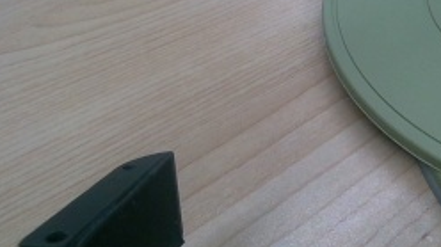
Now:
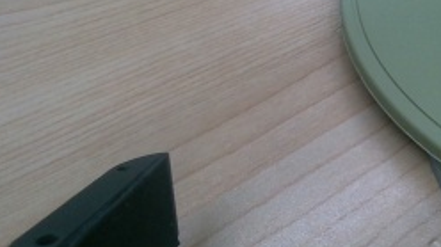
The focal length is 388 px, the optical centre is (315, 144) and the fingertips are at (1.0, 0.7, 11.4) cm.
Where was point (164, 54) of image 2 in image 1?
[171, 79]
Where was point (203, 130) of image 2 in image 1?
[212, 147]
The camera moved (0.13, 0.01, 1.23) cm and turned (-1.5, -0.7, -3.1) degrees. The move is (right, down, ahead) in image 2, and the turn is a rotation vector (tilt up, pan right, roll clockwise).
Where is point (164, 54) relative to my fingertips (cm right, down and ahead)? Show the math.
Same point in image 1: (171, 79)
Lens distortion: small
Without the rotation = (171, 79) rotated by (1.5, 0.7, 3.1) degrees = (180, 61)
Disparity in x = 180 - 164 = 16 px
Pixels from centre = 180 - 315 = -135 px
Depth = (focal length · move right - pixels from centre · move ahead) / disparity = (388 · 0.13 - (-135) · 1.23) / 16 = (50.44 - (-166.05)) / 16 = 216.49 / 16 = 13.5 cm
Right of the camera = (x - centre x) · depth / focal length = (164 - 315) · 13.5 / 388 = -5.3 cm
Down from the camera = (y - centre y) · depth / focal length = (54 - 144) · 13.5 / 388 = -3.1 cm
Offset = (right, down, depth) - fingertips = (-5.3, -3.1, 13.5) - (1.0, 0.7, 11.4) = (-6.3, -3.8, 2.1) cm
Would closing now pinch that exact spot? no
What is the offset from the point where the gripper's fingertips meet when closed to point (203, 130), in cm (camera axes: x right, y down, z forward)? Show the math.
Same point in image 1: (212, 147)
Lens distortion: small
Without the rotation = (212, 147) rotated by (1.5, 0.7, 3.1) degrees = (217, 131)
Disparity in x = 217 - 203 = 14 px
Pixels from centre = 217 - 315 = -98 px
Depth = (focal length · move right - pixels from centre · move ahead) / disparity = (388 · 0.13 - (-98) · 1.23) / 14 = (50.44 - (-120.54)) / 14 = 170.98 / 14 = 12.2 cm
Right of the camera = (x - centre x) · depth / focal length = (203 - 315) · 12.2 / 388 = -3.5 cm
Down from the camera = (y - centre y) · depth / focal length = (130 - 144) · 12.2 / 388 = -0.4 cm
Offset = (right, down, depth) - fingertips = (-3.5, -0.4, 12.2) - (1.0, 0.7, 11.4) = (-4.5, -1.1, 0.8) cm
Would closing now pinch that exact spot? maybe
